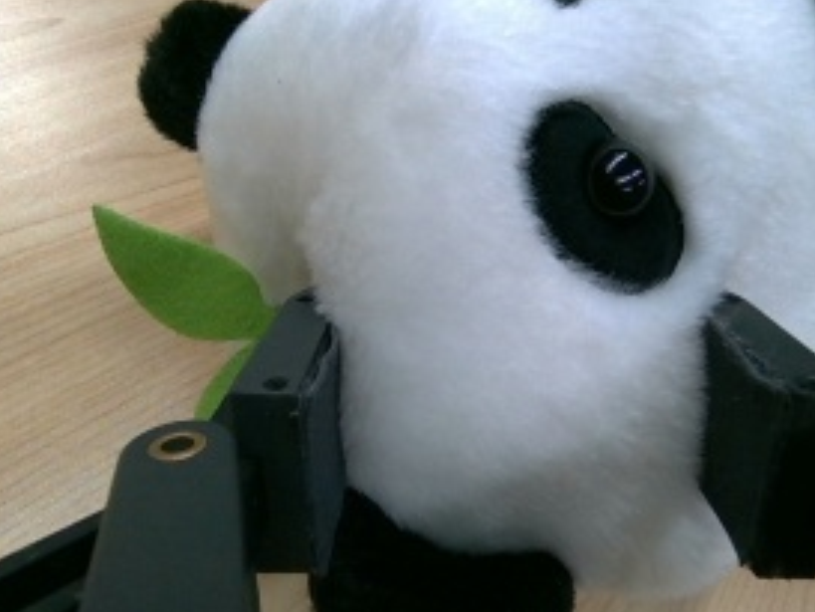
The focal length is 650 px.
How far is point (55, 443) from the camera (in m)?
0.132
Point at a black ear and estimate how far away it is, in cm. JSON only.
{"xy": [186, 43], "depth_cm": 12.9}
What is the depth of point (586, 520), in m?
0.106
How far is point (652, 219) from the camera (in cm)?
10.4
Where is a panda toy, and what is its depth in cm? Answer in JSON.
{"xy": [529, 153], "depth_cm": 9.8}
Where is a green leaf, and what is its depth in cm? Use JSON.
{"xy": [183, 279], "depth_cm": 14.0}
